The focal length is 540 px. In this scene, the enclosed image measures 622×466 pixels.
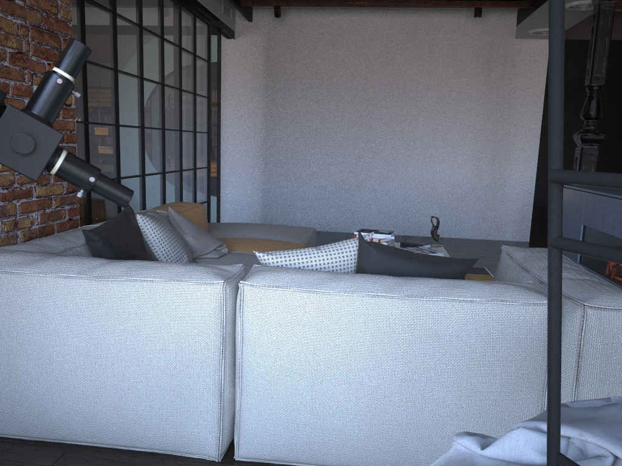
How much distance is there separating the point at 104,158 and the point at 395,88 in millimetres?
4035

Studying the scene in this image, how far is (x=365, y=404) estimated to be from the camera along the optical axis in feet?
5.69

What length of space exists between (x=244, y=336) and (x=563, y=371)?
1.04 meters

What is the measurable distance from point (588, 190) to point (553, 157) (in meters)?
4.04

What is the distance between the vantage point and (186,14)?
5.04 metres

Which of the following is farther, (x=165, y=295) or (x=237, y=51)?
(x=237, y=51)

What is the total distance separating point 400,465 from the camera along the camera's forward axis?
1.79 m

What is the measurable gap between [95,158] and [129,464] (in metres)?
2.25

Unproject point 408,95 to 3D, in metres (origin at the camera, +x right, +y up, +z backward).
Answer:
(1.19, 1.73, -6.59)

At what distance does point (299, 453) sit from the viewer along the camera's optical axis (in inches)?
71.9

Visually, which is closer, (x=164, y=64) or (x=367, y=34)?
(x=164, y=64)

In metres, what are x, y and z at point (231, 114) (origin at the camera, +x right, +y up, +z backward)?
(-1.02, 1.56, -6.87)

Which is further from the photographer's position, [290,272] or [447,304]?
[290,272]

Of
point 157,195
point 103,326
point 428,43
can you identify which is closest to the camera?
point 103,326

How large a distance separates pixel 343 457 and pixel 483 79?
570 centimetres

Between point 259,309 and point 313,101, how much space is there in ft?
17.5

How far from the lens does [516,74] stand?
6.42 metres

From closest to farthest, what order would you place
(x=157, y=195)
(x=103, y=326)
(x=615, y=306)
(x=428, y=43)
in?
(x=615, y=306)
(x=103, y=326)
(x=157, y=195)
(x=428, y=43)

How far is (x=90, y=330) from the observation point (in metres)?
1.82

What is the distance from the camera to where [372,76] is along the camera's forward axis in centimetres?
660

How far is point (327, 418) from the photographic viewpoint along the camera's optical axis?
5.77ft

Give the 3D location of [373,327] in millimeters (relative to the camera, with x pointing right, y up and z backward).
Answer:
(200, -294, -1727)

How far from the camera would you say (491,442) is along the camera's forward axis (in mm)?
706
